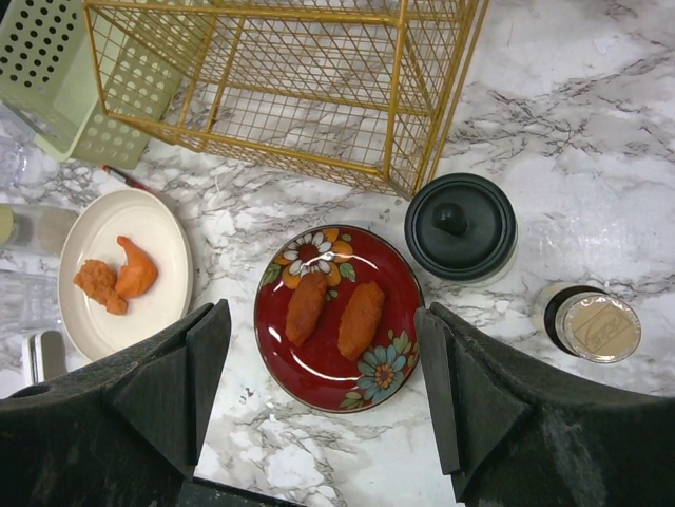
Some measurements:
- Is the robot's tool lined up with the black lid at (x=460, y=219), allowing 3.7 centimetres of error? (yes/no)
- No
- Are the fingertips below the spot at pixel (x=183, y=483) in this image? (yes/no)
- No
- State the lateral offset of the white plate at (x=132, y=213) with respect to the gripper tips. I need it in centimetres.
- 23.3 centimetres to the left
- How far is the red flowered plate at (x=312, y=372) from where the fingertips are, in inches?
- 9.2 inches
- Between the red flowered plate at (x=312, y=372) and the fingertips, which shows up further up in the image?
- The fingertips
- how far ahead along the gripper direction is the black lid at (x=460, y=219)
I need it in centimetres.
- 6.3 centimetres
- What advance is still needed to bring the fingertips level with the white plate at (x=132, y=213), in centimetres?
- 26.3 centimetres
